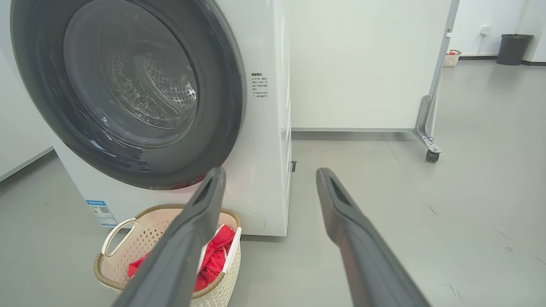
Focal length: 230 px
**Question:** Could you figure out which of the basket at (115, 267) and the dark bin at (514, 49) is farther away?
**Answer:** The farther one is the dark bin.

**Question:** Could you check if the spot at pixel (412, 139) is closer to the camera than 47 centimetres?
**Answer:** no

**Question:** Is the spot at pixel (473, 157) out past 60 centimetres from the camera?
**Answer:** yes

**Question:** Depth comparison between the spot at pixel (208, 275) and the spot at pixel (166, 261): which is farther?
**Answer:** That's the spot at pixel (208, 275).

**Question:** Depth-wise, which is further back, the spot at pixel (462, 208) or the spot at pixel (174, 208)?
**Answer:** That's the spot at pixel (462, 208).

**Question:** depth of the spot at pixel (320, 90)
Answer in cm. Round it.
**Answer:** Maybe 102 centimetres.

